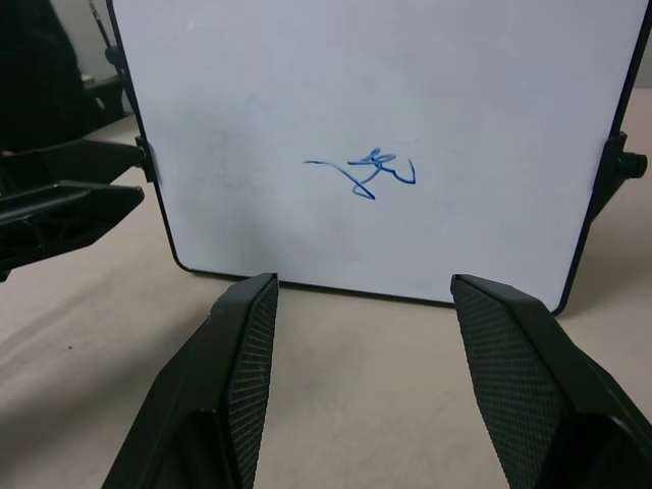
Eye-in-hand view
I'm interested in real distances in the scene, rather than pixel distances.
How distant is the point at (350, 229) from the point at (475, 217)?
About 7.7 cm apart.
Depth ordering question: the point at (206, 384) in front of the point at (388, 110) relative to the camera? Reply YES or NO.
YES
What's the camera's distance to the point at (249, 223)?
I'd estimate 28.7 cm.
